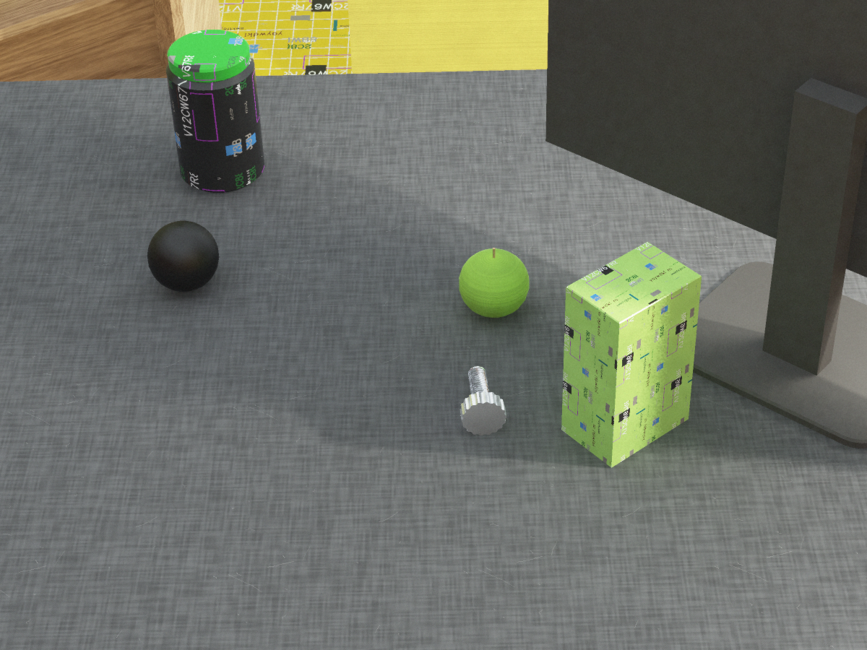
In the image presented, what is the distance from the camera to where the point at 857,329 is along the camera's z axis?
1.59 m

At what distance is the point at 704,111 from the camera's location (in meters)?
1.51

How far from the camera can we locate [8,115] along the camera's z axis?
1919mm

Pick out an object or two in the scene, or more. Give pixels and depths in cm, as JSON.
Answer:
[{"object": "bolt", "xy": [482, 406], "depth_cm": 149.0}, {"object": "jar", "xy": [215, 110], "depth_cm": 172.8}]

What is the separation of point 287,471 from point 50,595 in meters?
0.22

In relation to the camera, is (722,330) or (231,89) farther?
(231,89)

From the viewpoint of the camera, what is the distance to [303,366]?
158.7cm

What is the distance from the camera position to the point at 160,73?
2941 millimetres

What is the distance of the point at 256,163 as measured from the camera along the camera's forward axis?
1.79m

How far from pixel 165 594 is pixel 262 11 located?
244.2 cm

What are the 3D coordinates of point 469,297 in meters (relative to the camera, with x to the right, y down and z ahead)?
(0.033, -0.025, 1.606)

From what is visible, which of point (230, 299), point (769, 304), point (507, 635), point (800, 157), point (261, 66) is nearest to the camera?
point (507, 635)

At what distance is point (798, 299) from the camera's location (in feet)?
4.96

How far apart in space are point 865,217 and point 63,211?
0.80 meters

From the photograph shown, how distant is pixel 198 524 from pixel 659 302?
1.354 feet

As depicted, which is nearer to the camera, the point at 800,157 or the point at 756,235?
the point at 800,157

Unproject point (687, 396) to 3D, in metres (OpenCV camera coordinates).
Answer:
(0.215, 0.061, 1.501)

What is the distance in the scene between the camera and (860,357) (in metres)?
1.56
